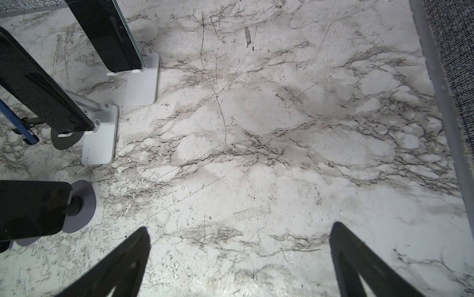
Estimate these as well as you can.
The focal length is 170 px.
Query: In the wrist camera's image, what's the vertical gap between the phone at pixel column 99, row 16 and the gripper's pointing direction? No need to be exact.
Result: The gripper's vertical error to the phone at pixel column 99, row 16, expressed in its own frame, is 5 inches up.
Query: to reach the white stand at pixel column 142, row 83 do the jaws go right? True or false?
Result: false
Query: I need the approach-axis distance from the fingertips to the white stand at pixel column 142, row 83. No need to be exact.
Result: Only counting the approach direction, the white stand at pixel column 142, row 83 is forward of the fingertip plane by 11 inches.
Query: Along the line the hand is pointing, how far ahead of the fingertips does the phone at pixel column 99, row 16 lie? No need to be exact.
Result: In the pointing direction, the distance still to close between the jaws and the phone at pixel column 99, row 16 is 9 inches.
